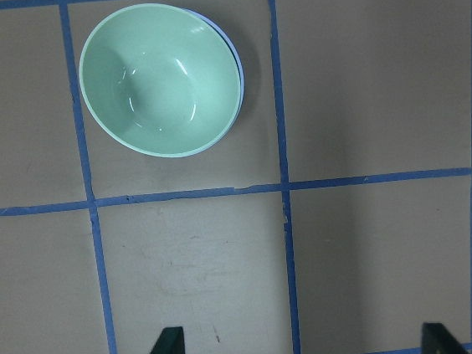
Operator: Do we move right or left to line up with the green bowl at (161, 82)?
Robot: Left
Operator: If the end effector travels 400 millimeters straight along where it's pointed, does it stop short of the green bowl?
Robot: No
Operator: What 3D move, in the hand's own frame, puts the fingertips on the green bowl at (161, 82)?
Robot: 142 millimeters to the left; 154 millimeters up; 310 millimeters forward
